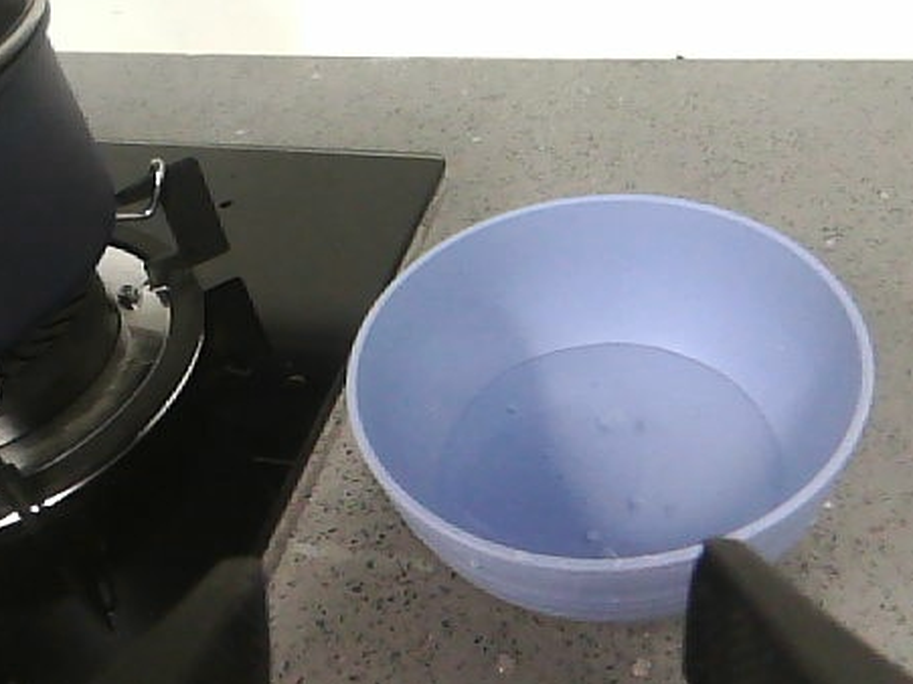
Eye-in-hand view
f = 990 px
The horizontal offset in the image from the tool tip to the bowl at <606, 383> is 4.7cm right.
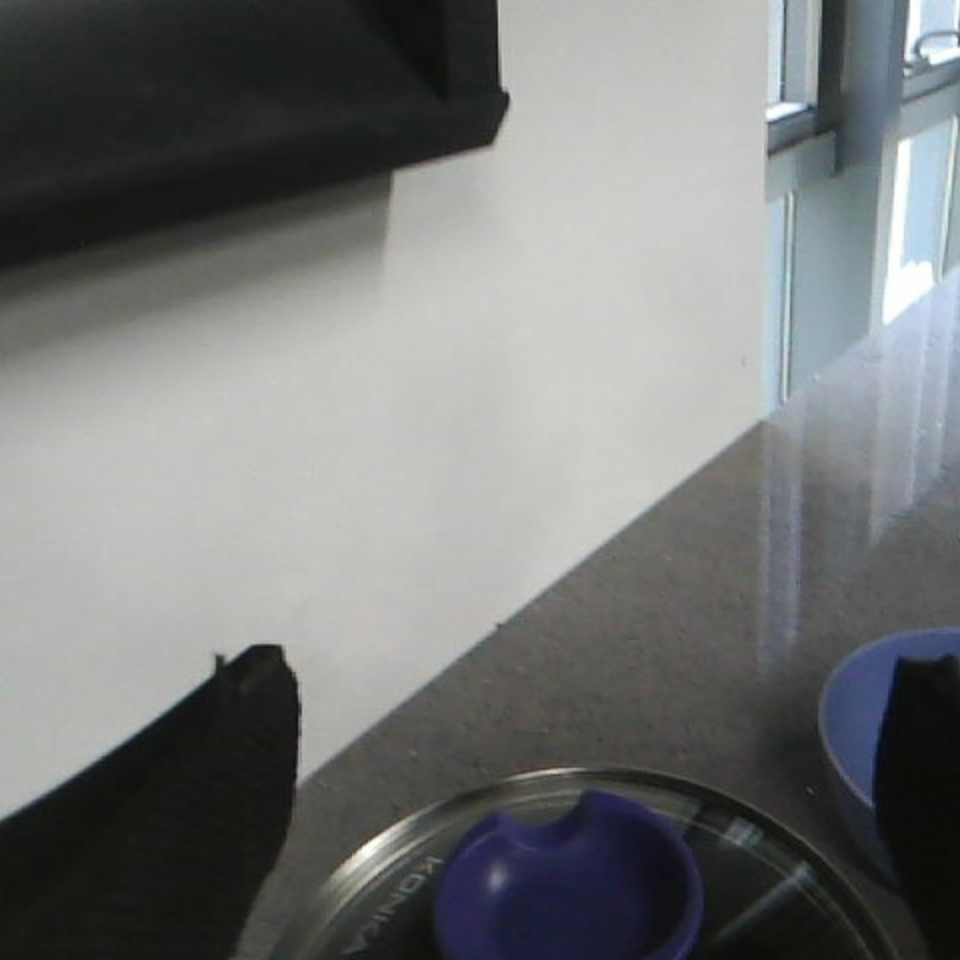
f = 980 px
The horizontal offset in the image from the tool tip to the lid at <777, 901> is 5.6cm right.
